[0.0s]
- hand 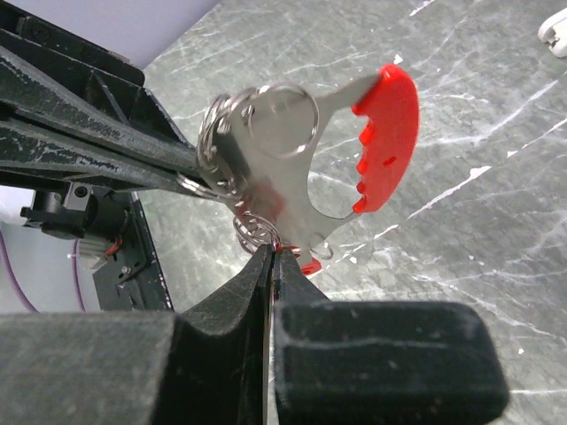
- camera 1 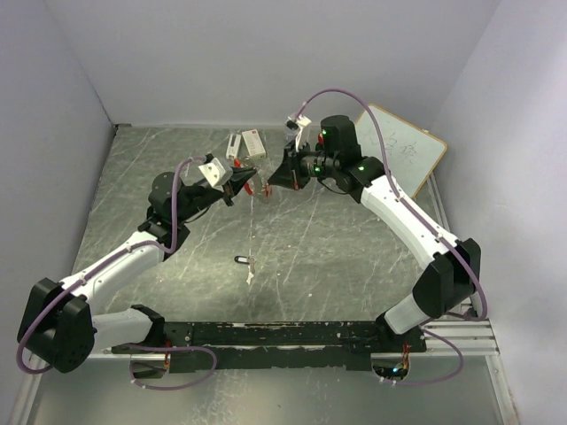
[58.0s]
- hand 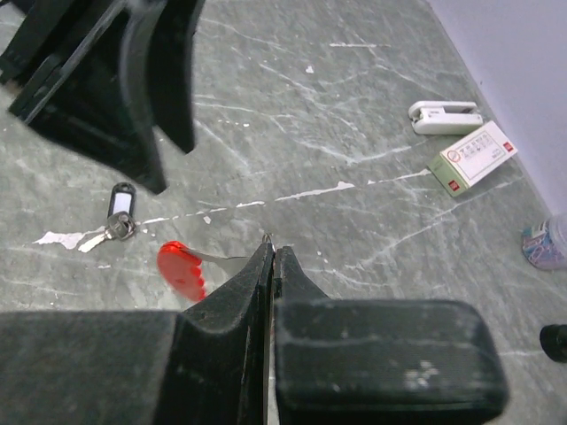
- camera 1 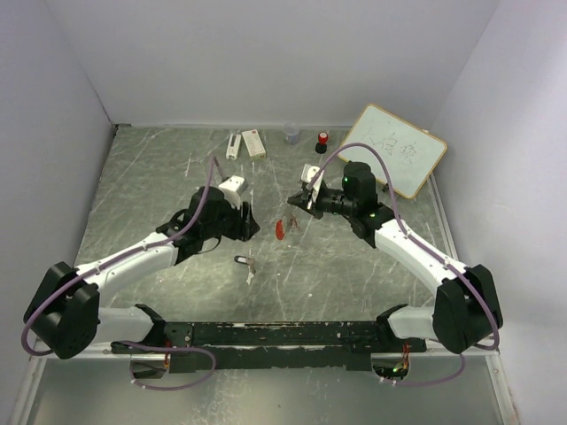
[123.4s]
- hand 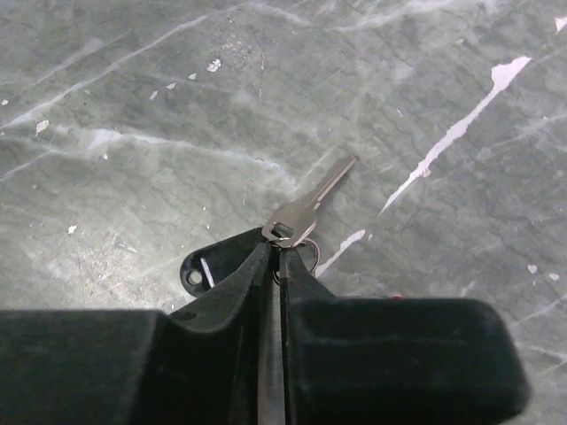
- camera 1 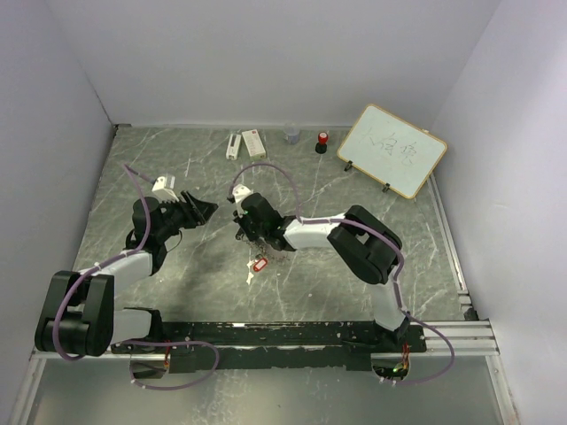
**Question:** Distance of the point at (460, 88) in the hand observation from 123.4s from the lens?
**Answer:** Around 16.1 centimeters

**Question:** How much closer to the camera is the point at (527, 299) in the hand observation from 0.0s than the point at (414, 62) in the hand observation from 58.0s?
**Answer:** 21.4 centimeters

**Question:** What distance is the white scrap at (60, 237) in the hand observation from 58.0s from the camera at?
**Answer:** Around 31.5 centimeters

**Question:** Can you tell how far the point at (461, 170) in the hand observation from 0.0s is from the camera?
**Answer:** Around 37.7 centimeters

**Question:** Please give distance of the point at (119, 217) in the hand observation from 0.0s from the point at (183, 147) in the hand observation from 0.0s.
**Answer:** Around 47.4 centimeters

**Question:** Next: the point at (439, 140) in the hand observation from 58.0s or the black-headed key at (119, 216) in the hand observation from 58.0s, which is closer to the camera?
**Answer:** The black-headed key at (119, 216) in the hand observation from 58.0s

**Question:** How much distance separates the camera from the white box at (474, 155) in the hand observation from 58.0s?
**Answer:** Around 43.7 centimeters

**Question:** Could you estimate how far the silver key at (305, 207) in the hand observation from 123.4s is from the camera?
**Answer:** Around 15.6 centimeters

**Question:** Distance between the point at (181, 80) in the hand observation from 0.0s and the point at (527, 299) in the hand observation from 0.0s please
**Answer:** Around 58.3 centimeters

